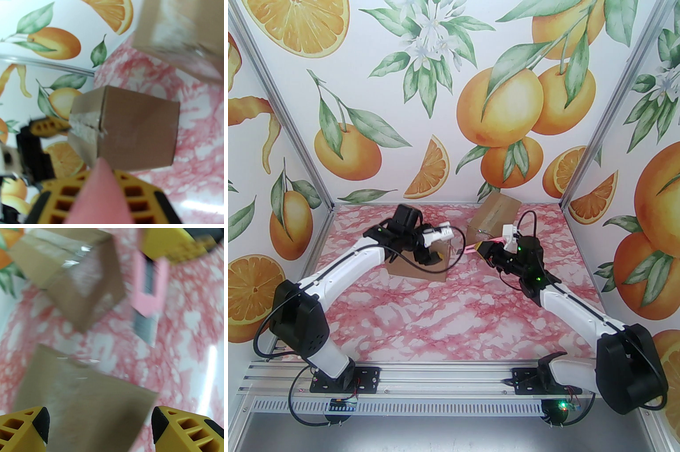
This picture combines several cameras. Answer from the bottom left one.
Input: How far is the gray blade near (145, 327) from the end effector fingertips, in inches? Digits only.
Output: 2.8
